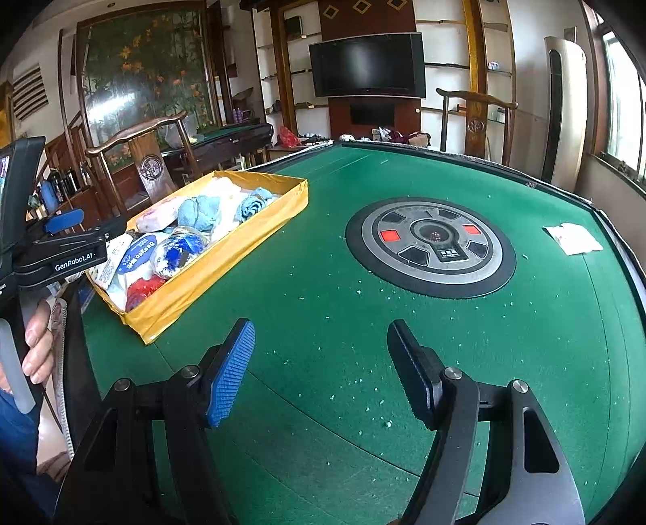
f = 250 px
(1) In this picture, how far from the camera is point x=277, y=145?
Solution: Close to 2.772 meters.
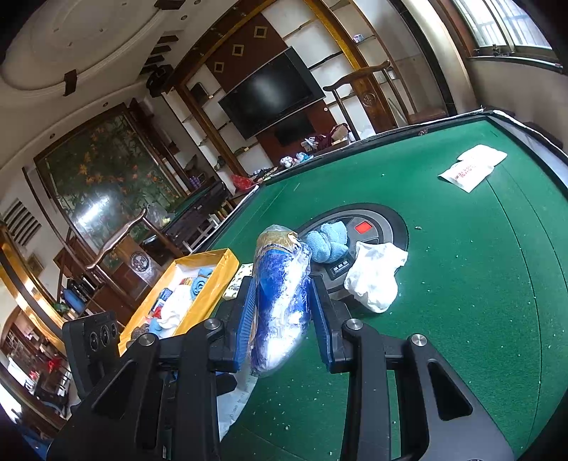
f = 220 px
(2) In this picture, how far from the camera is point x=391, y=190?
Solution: Close to 0.334 meters.
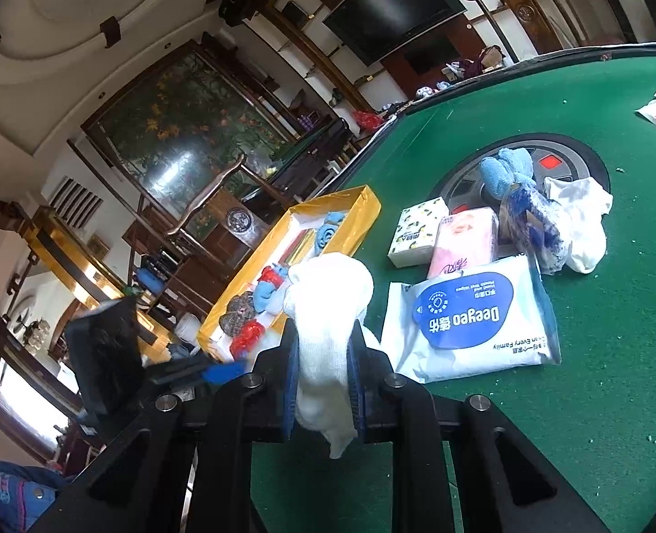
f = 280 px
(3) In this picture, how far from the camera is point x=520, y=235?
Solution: Close to 0.158 meters.
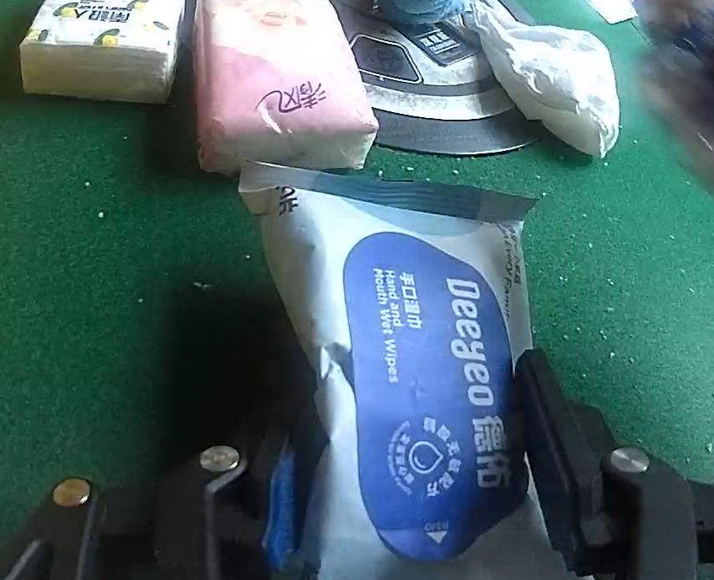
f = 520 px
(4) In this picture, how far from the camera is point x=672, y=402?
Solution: Close to 0.164 meters.
